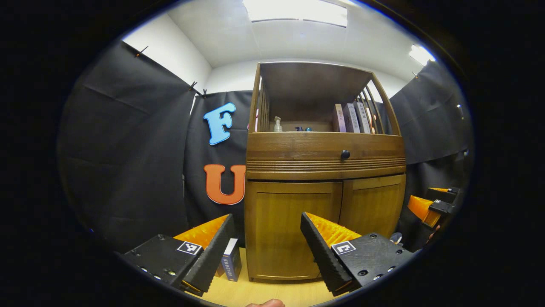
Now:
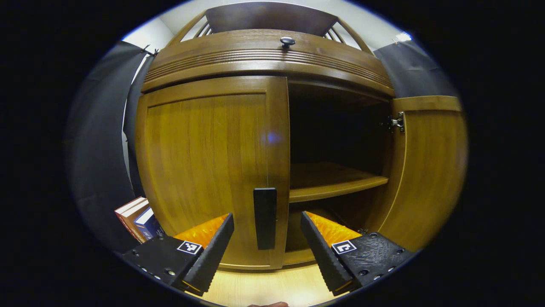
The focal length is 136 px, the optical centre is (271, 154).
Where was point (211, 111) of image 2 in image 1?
[304, 201]
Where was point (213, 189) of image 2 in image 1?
[297, 237]
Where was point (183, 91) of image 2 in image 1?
[286, 188]
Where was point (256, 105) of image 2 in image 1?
[326, 198]
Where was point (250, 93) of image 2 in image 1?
[324, 192]
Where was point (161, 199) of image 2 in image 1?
[258, 242]
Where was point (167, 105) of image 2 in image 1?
[275, 194]
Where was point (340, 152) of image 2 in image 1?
hidden
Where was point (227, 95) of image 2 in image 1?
[312, 193]
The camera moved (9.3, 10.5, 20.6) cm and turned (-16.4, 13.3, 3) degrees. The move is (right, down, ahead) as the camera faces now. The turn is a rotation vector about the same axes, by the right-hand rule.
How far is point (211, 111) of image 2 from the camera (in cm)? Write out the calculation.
In image 1: (304, 201)
Lens distortion: too large to triangulate
Estimated depth ≈ 17.0 cm
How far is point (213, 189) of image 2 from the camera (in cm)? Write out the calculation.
In image 1: (297, 237)
Lens distortion: too large to triangulate
Estimated depth ≈ 19.1 cm
